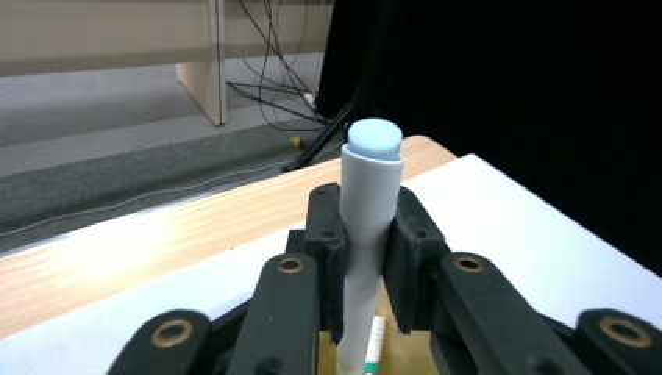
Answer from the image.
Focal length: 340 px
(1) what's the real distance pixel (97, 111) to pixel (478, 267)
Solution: 197.2 cm
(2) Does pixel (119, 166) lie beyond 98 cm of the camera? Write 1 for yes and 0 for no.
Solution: 1
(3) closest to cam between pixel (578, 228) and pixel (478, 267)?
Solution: pixel (478, 267)
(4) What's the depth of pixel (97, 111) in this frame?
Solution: 162.1 cm
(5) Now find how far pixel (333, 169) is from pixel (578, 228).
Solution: 32.7 cm
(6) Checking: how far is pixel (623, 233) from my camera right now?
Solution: 88.4 cm
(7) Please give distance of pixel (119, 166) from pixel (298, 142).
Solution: 77.5 cm
